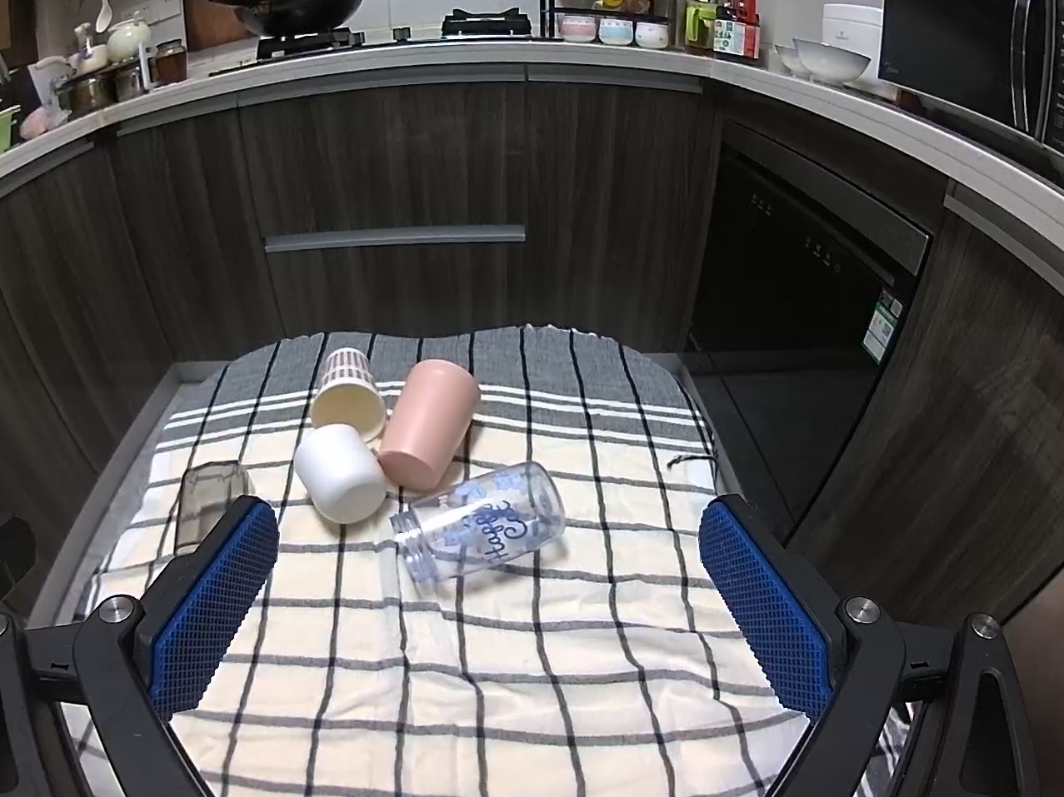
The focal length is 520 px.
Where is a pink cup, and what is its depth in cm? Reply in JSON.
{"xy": [440, 396], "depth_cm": 45.9}
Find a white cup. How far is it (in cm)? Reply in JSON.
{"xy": [338, 470], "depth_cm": 39.3}
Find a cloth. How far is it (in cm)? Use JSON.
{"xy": [579, 699], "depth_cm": 28.7}
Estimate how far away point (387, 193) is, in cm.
102.5
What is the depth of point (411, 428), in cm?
43.4
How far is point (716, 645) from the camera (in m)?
0.31
